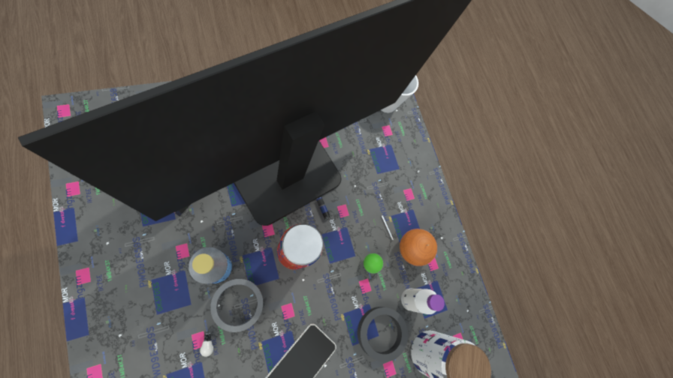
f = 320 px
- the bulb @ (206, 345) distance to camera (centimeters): 60.0
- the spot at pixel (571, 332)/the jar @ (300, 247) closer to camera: jar @ (300, 247)
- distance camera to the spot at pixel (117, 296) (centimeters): 60.7
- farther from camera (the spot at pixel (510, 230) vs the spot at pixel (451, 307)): spot at pixel (510, 230)
